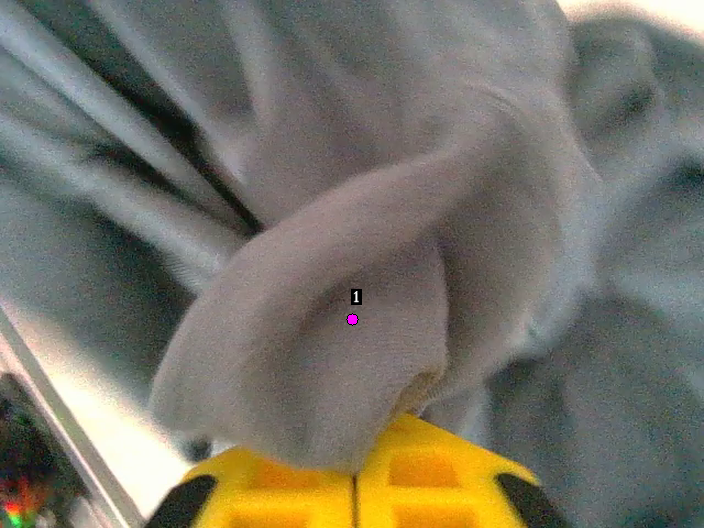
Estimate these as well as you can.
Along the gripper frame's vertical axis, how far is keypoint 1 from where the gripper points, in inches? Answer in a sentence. Keypoint 1 is 1.4 inches up.
